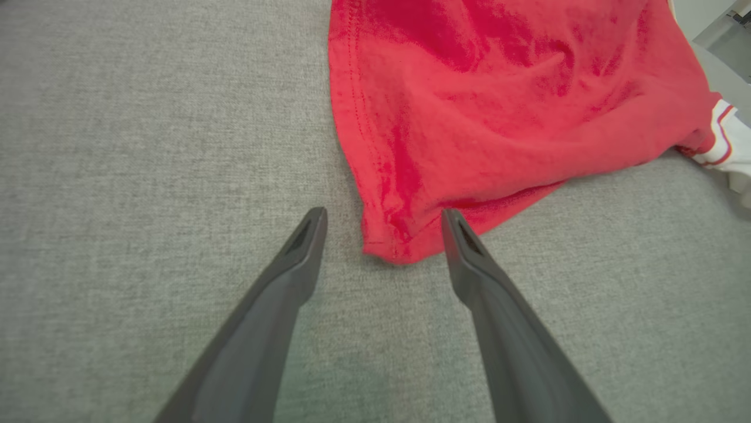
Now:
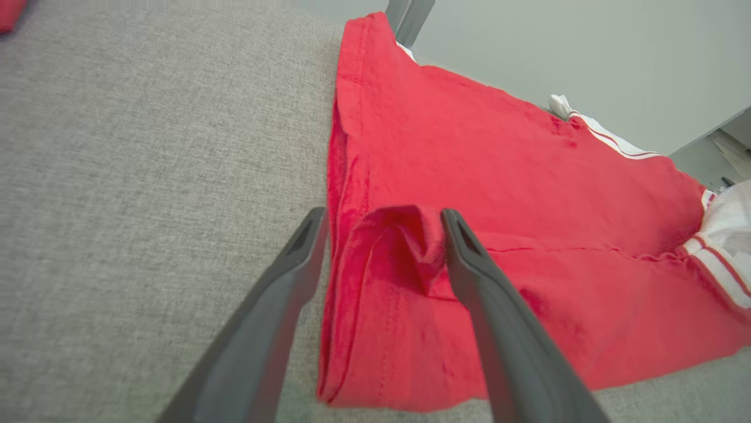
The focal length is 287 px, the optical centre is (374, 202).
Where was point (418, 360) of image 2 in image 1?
[394, 143]
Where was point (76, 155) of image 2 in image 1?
[107, 34]
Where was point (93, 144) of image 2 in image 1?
[117, 26]
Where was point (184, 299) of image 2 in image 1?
[203, 108]
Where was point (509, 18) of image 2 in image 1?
out of view
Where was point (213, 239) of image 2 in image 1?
[218, 74]
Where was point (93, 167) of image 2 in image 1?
[121, 39]
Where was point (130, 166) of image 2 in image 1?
[147, 36]
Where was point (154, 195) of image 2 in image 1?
[168, 51]
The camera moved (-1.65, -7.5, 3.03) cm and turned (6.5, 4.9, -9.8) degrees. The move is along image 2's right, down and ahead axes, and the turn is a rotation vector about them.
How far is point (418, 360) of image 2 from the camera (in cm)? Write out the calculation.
Same point in image 1: (394, 143)
Lens distortion: small
With the camera's turn undone = (394, 143) rotated by (-6.5, -4.9, 9.8) degrees = (376, 178)
Disparity in y = 178 - 360 = -182 px
Pixels from centre = 178 - 202 = -24 px
Depth = (focal length * move down - pixels from centre * move ahead) / disparity = (287 * (-7.5) - (-24) * 3.03) / (-182) = (-2152.5 - (-72.72)) / (-182) = -2079.78 / (-182) = 11.4 cm
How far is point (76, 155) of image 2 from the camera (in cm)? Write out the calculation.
Same point in image 1: (107, 34)
Lens distortion: too large to triangulate
Depth: about 10.6 cm
